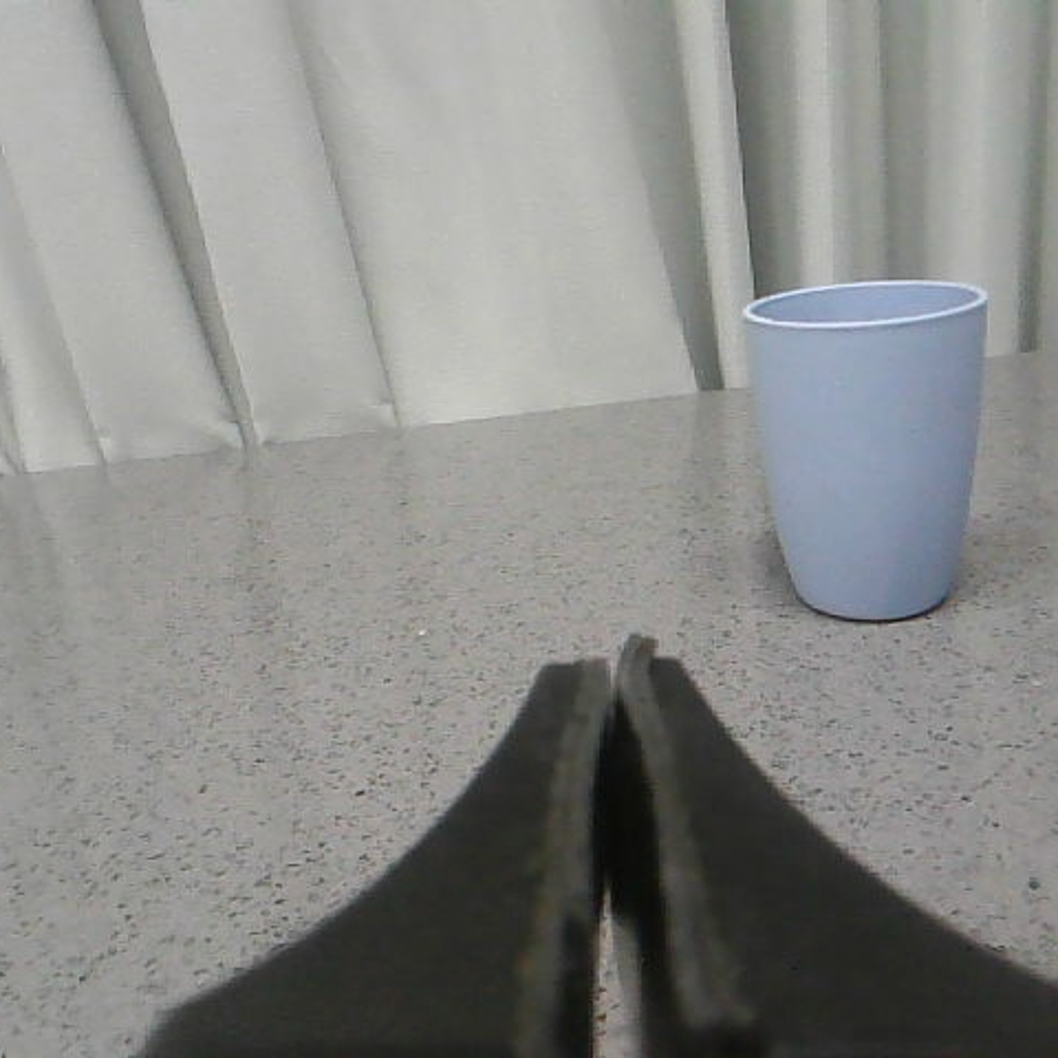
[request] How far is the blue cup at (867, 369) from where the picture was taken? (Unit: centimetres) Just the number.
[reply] 33
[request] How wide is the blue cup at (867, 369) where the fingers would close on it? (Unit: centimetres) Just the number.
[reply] 7
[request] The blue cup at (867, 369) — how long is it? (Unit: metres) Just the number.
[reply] 0.12
